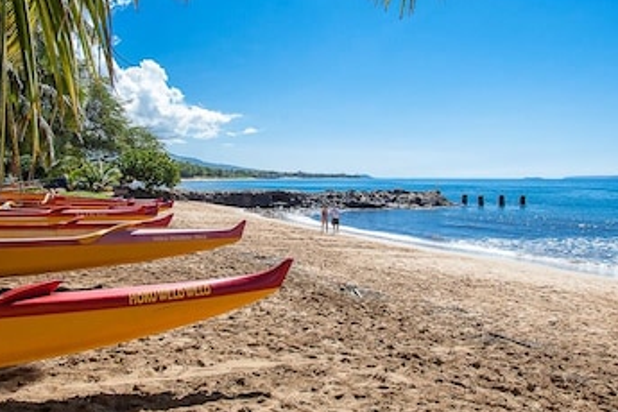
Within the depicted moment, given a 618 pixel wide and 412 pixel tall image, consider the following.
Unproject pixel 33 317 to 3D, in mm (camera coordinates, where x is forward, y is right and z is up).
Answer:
(3406, -1755, -716)

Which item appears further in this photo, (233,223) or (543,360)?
(233,223)

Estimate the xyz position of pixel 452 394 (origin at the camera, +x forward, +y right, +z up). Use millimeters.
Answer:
(3911, 1064, -1403)

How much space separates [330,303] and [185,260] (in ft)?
12.1

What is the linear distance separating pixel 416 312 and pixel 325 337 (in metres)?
1.73

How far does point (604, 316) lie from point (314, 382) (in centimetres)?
539

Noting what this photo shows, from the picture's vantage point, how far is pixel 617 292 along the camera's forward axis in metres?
9.80

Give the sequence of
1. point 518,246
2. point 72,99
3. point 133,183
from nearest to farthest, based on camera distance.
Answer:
point 72,99
point 518,246
point 133,183

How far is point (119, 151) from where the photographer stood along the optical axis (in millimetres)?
34572

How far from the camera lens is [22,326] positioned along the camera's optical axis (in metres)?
3.38

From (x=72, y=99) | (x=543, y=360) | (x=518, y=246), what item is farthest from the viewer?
(x=518, y=246)

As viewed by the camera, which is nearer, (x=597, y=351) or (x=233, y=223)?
(x=597, y=351)

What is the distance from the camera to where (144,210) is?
39.8ft

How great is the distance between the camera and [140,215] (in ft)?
37.5

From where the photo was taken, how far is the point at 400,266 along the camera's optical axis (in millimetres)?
11666

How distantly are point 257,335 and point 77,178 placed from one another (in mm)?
25468

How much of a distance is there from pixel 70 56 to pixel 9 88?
0.87ft

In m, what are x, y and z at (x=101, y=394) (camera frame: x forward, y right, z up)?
(3.55, -1.38, -1.26)

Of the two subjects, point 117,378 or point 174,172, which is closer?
point 117,378

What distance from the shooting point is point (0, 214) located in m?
8.82

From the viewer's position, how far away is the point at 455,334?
5.60 m

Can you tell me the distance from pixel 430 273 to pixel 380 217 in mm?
24668

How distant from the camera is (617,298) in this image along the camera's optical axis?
9.14 metres
